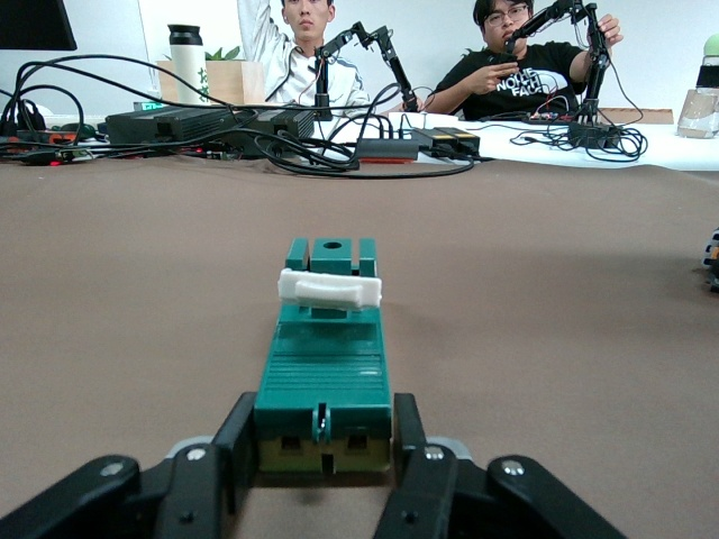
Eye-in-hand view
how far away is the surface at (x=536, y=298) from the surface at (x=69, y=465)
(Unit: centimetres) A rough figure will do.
~24 cm
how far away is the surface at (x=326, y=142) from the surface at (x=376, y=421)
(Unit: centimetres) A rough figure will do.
~57 cm
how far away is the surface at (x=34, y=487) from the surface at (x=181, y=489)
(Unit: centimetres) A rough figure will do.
~8 cm
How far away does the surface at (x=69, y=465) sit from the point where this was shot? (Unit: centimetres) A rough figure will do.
~15 cm
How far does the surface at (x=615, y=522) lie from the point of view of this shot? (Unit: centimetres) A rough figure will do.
~13 cm
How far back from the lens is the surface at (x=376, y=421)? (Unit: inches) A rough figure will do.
~5 in
